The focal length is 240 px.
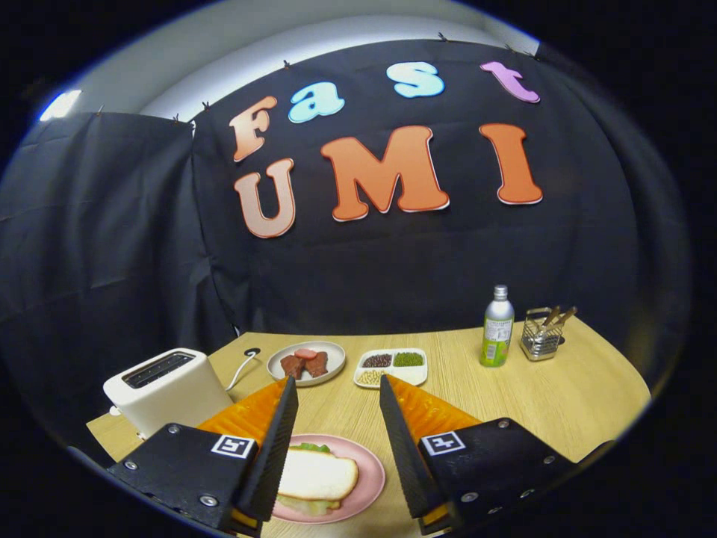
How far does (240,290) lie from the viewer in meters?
1.064

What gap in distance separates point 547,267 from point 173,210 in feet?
5.286

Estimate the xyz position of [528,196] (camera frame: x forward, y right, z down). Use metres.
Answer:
(0.595, 0.530, -0.259)

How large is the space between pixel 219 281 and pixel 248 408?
1161mm

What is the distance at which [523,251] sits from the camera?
630 millimetres

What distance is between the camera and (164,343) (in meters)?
0.802

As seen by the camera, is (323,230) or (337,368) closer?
(337,368)

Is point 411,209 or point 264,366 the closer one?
point 264,366

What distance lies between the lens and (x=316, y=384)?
0.484m

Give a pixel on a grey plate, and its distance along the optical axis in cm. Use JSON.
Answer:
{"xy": [306, 362], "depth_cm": 55.6}

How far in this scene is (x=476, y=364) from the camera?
470 mm

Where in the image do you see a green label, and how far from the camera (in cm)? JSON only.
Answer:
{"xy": [497, 327], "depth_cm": 40.8}

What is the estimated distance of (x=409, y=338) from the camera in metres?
0.658

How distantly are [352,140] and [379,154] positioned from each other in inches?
4.79

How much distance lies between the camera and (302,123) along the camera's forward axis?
811mm

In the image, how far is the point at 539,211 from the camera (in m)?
0.588

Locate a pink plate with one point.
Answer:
(369, 489)

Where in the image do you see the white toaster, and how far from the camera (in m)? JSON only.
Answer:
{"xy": [167, 390], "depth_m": 0.234}

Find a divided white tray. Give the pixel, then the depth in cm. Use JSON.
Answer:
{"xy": [393, 368], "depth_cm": 50.1}

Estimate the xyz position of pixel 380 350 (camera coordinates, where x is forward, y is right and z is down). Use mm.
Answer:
(584, 58, 232)

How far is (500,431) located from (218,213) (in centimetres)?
127.0

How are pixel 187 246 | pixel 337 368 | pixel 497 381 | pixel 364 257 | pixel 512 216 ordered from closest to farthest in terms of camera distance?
pixel 497 381
pixel 337 368
pixel 512 216
pixel 364 257
pixel 187 246
